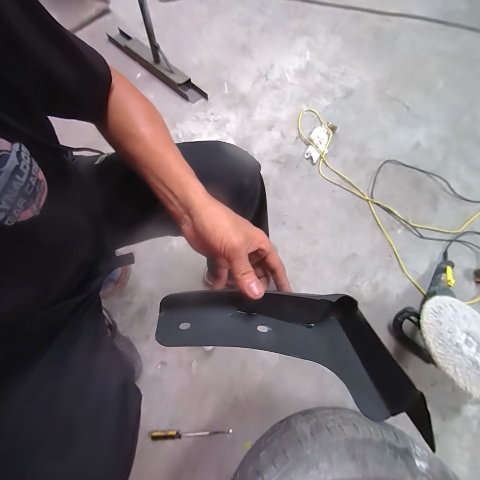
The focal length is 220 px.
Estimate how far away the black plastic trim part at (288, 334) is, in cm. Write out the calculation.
Edges: (159, 303), (428, 408)
Actual span ≈ 33.8 cm
Span in pixels = √((428 − 159)² + (408 − 303)²) = 289 px
Distance = focal length × actual span ÷ span in pixels = 220 × 33.8 ÷ 289 = 25.7 cm
